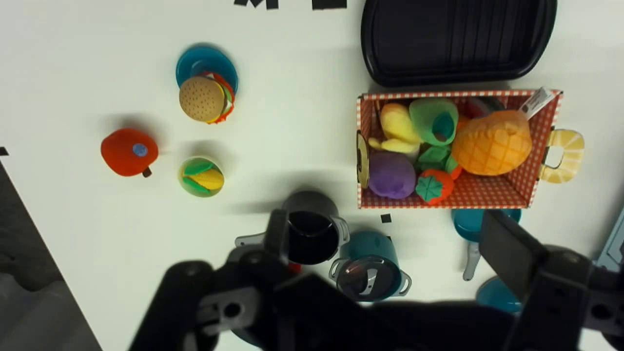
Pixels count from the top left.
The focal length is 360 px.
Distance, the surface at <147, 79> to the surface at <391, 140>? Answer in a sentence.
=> My estimate is 404 millimetres.
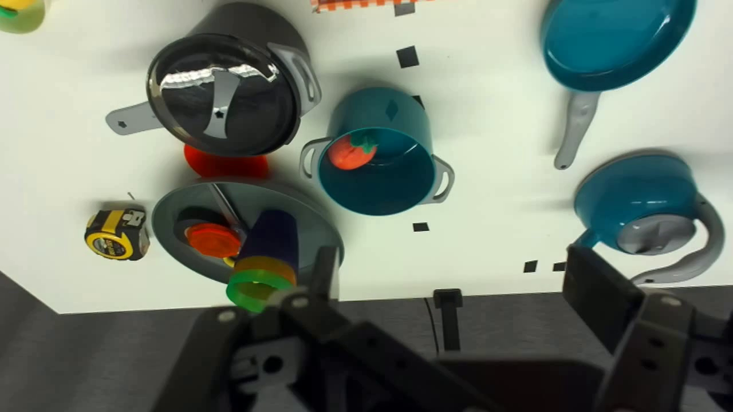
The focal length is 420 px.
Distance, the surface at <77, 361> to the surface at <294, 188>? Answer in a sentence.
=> My estimate is 992 millimetres.
